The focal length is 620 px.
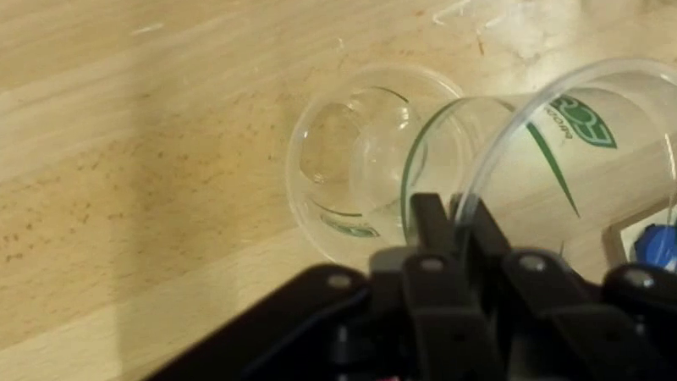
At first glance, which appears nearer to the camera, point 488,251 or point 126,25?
point 488,251

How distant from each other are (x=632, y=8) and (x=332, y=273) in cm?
37.6

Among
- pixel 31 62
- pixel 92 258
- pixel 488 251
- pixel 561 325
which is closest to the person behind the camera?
pixel 561 325

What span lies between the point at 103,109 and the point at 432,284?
276 millimetres

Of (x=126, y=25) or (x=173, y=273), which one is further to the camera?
(x=173, y=273)

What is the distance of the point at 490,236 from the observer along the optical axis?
0.141 metres

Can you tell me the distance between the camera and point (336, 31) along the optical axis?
0.367 metres

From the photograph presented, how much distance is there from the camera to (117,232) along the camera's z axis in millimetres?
355

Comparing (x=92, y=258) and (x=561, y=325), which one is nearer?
(x=561, y=325)

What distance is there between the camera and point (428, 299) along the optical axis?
11.1cm

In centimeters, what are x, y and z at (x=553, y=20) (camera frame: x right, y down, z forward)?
(13.8, -10.9, 40.0)

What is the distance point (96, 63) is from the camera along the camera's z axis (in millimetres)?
338

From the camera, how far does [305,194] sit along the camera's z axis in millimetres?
379

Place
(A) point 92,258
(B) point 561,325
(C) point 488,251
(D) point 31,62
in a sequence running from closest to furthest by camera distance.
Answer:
1. (B) point 561,325
2. (C) point 488,251
3. (D) point 31,62
4. (A) point 92,258

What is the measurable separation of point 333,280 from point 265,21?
0.867 ft

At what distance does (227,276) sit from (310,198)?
0.227ft

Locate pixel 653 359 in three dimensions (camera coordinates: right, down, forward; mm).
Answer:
(45, 24, 88)

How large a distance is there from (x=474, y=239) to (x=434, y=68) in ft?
0.850

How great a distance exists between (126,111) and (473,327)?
29.1cm

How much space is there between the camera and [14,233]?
0.341 m

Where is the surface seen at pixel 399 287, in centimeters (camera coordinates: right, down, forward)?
(1.2, 2.0, 12.4)

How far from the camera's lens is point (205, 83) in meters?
0.353

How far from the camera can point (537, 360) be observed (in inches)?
4.21
